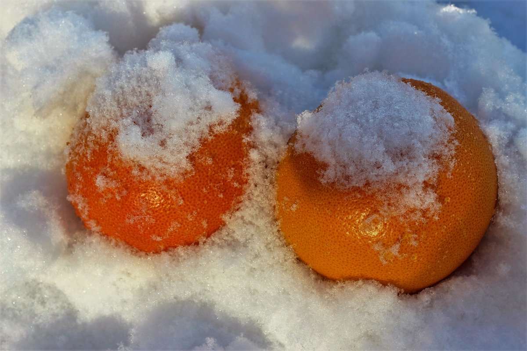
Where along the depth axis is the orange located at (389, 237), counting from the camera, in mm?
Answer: Looks like 195 millimeters.
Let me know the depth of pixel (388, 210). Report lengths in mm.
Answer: That's 193 millimeters.
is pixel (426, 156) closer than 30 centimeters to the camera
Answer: yes
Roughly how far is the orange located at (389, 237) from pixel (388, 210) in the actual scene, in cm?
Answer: Approximately 1.0 centimeters.
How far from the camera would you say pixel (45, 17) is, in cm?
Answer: About 23.8 centimeters from the camera.
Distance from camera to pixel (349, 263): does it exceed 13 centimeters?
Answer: yes
